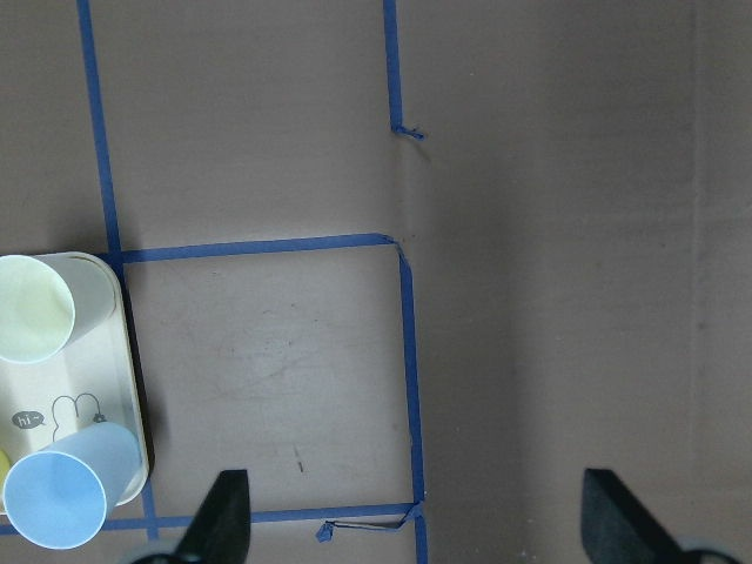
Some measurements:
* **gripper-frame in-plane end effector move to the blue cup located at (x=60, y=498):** left by 27 cm; down by 14 cm
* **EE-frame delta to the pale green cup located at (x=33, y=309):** left by 30 cm; up by 0 cm; forward by 30 cm
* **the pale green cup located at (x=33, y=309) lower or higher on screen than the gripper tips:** higher
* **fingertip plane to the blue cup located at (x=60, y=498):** 26 cm
